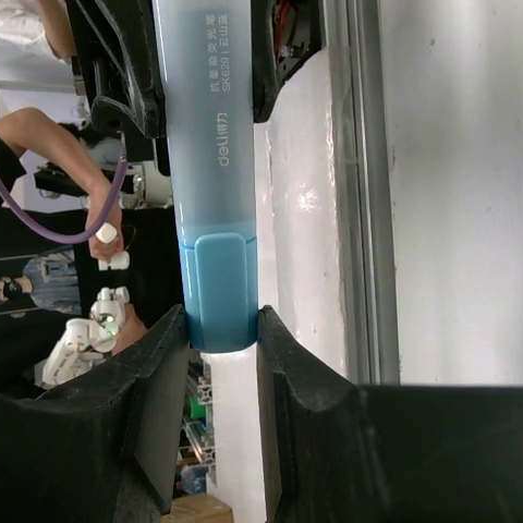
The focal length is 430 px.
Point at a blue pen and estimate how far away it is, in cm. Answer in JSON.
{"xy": [204, 35], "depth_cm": 10.0}
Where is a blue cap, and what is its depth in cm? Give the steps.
Location: (219, 267)
Edges: (185, 294), (256, 291)
Size in the image = sqrt((256 - 185)^2 + (294 - 291)^2) = 71 px
Actual size ≈ 2.2 cm
Distance from the camera = focal length * actual size / size in the image = 430 * 2.2 / 71 = 13.3 cm
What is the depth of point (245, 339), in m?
0.135
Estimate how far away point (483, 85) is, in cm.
21.2
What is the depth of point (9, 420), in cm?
3.9
